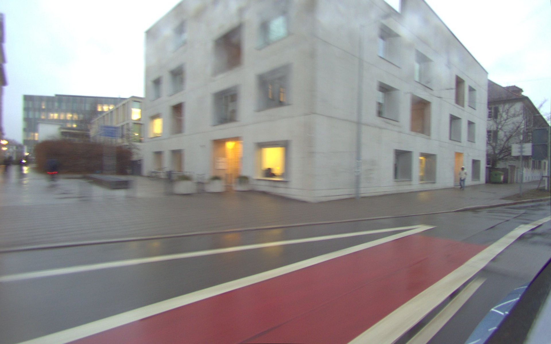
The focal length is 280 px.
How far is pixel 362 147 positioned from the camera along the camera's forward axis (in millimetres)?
15088

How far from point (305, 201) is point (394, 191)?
308 inches

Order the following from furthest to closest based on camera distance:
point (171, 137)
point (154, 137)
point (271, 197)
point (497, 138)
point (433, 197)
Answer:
point (497, 138) → point (154, 137) → point (171, 137) → point (433, 197) → point (271, 197)

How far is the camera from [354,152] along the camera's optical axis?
14.5m

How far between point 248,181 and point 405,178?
10.9 m

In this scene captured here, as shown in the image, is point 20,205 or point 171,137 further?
point 171,137

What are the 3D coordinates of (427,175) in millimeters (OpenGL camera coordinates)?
(11995, -463, -21934)

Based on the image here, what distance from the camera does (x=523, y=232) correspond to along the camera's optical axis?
7277 mm

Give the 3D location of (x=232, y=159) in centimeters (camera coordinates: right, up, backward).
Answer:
(-279, 61, -2050)

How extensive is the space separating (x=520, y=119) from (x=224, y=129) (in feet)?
136

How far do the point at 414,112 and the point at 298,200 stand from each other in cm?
1507

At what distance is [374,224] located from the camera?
15.6 meters

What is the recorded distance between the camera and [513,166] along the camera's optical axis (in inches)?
1347

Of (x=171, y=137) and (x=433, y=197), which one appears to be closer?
(x=433, y=197)

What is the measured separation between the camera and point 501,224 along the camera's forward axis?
8431 mm

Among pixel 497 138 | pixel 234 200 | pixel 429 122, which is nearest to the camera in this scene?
pixel 234 200

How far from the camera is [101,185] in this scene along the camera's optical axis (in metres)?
17.1

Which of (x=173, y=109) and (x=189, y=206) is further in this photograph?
(x=173, y=109)

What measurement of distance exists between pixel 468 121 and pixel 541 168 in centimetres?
4169

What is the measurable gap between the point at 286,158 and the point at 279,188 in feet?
4.76

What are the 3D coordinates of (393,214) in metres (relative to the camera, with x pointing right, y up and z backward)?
(4.56, -1.65, -10.71)

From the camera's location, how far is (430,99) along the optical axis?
20.9m

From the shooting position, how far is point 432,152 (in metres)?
21.8
